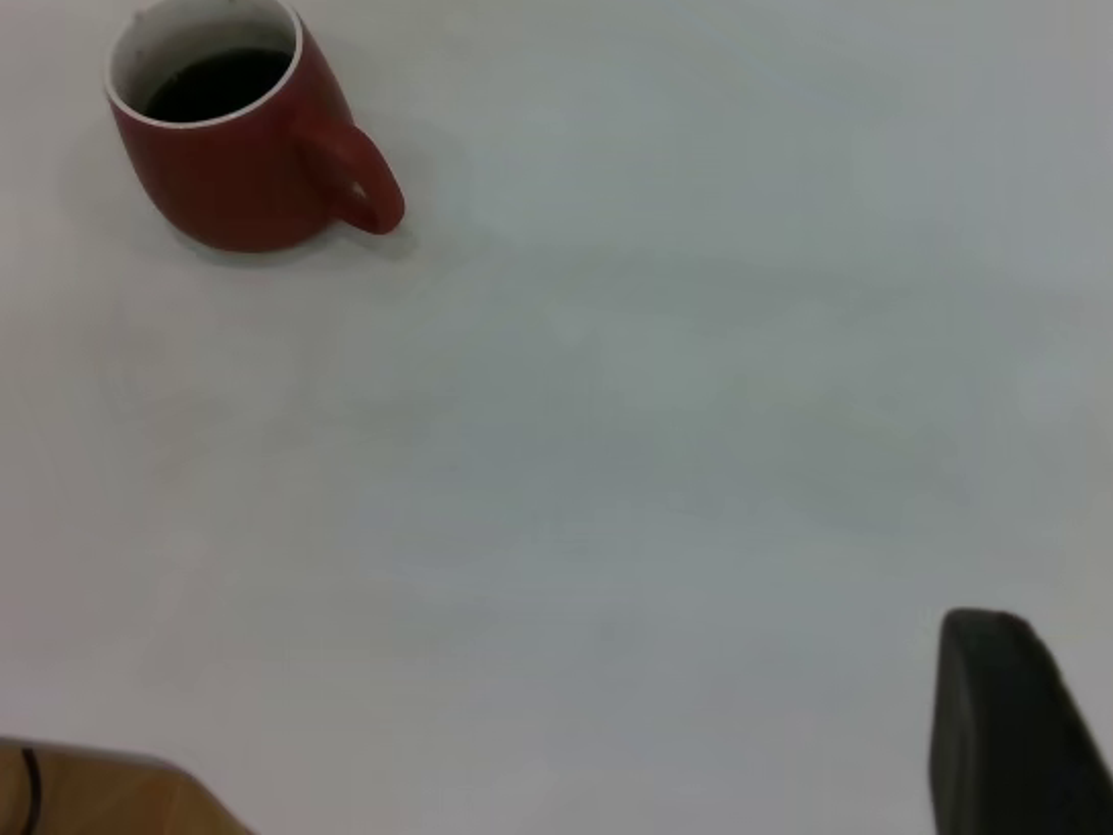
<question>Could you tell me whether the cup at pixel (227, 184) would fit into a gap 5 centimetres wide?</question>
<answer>No.</answer>
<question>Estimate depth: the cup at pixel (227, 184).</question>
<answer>52.9 centimetres.</answer>
